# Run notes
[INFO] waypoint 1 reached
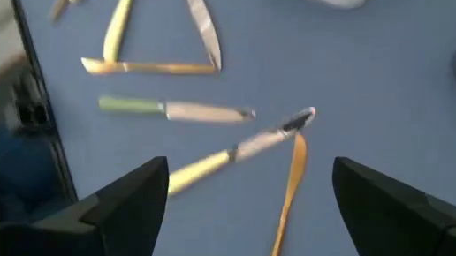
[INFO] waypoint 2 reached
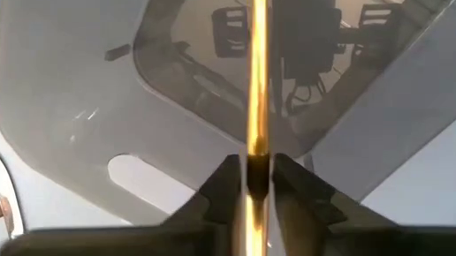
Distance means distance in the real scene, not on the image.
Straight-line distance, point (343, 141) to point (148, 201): 151 mm.
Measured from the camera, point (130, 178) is 219 mm away.
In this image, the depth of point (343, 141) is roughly 167 mm.
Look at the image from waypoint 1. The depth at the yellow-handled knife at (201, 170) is 343 mm.
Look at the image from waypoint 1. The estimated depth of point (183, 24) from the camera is 369 mm.
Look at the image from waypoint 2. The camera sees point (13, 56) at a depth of 193 mm.
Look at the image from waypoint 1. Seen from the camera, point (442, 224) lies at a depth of 61 mm.
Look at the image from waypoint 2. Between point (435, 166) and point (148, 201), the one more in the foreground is point (435, 166).
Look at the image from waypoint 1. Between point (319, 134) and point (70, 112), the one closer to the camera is point (319, 134).
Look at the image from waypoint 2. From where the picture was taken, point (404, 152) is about 163 mm away.
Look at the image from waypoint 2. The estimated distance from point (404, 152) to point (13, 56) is 258 mm.
